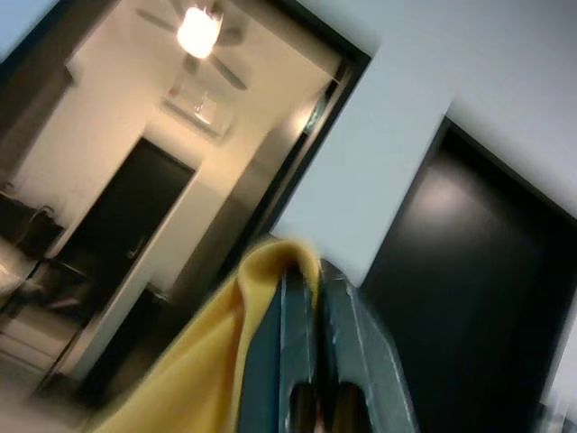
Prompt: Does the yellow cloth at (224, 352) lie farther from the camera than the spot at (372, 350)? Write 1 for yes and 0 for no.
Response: 1

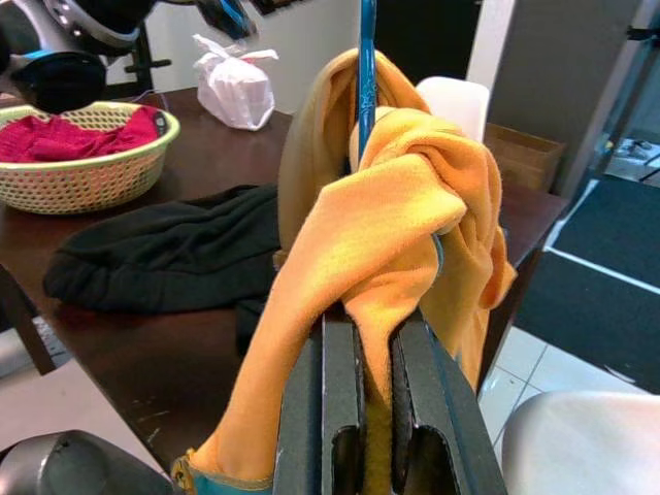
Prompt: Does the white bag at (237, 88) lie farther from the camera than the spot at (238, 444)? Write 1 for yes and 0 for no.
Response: 1

